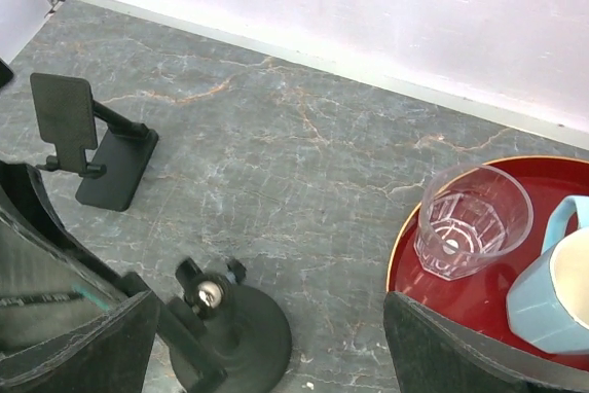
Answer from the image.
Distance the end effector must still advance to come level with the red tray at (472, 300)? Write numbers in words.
Thirteen centimetres.

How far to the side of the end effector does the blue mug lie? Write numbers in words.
Right nineteen centimetres.

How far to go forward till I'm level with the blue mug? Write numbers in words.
Six centimetres.

